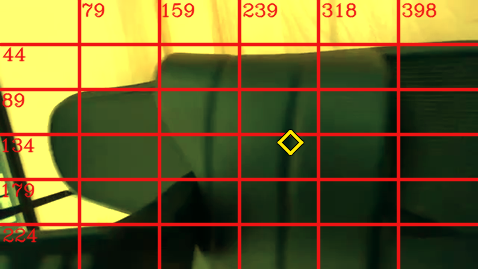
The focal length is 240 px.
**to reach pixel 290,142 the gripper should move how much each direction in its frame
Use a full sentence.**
Relative to the jaws and in their own frame, pixel 290,142 is 5 mm to the right, 29 mm up and 28 mm back.

